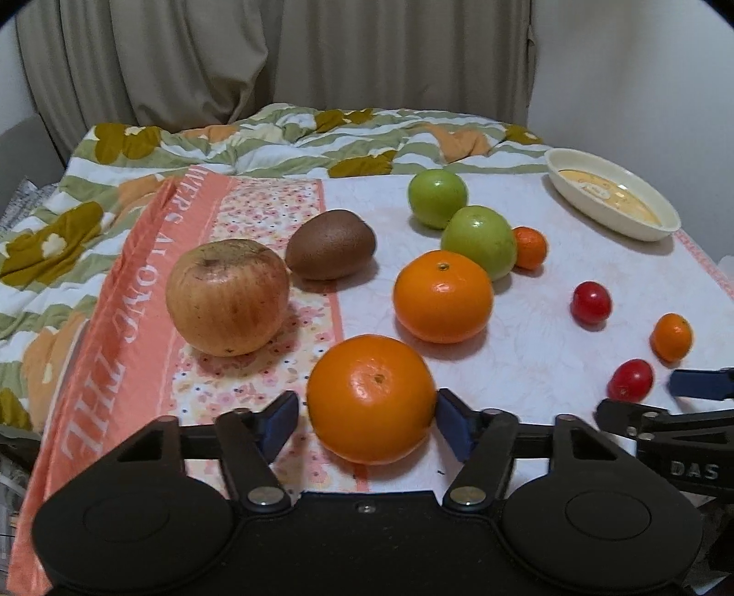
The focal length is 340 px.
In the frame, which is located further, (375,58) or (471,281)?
(375,58)

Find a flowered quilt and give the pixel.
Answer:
[285,138]

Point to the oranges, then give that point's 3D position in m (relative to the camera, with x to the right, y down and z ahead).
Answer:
[372,399], at (0.002, 0.030, 0.127)

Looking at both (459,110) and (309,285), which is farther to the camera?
(459,110)

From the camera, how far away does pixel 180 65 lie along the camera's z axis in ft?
2.843

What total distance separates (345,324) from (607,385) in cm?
17.8

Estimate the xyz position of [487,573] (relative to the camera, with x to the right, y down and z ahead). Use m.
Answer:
(0.019, 0.040, 0.041)

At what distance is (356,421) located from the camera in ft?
0.412

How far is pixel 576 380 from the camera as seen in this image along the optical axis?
0.185 meters

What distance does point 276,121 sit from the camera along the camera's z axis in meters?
1.011

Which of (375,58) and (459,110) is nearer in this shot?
(375,58)

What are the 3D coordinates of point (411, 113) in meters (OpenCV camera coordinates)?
(0.170, -0.797, 1.140)

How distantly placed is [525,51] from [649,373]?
152.2cm

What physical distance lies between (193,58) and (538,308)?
140.0 cm

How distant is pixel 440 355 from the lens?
0.201 metres

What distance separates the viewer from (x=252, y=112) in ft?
3.734

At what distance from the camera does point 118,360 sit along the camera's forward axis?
7.37 inches

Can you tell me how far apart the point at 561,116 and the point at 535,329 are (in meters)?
1.307

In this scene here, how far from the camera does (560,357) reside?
198 mm
